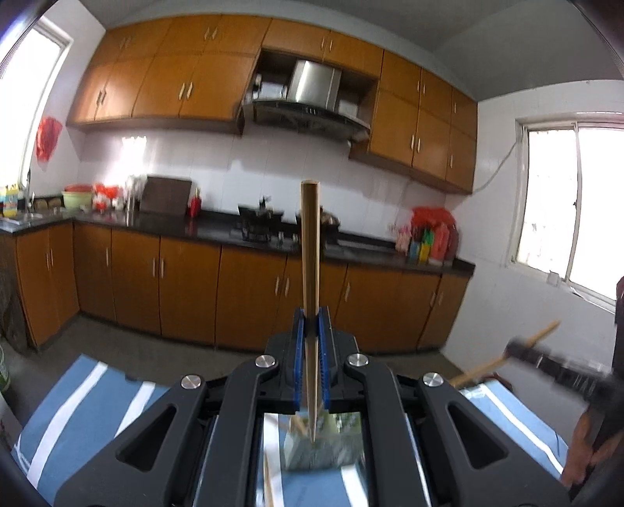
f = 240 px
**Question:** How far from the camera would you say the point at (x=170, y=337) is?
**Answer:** About 138.1 centimetres.

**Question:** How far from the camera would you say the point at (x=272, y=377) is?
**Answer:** About 7.4 centimetres.

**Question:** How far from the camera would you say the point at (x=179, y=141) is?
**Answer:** About 158.0 centimetres.

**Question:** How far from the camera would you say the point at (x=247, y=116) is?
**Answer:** About 152.1 centimetres.

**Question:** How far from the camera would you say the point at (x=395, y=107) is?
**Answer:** About 150.4 centimetres.

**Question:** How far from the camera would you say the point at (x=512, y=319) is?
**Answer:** About 125.9 centimetres.

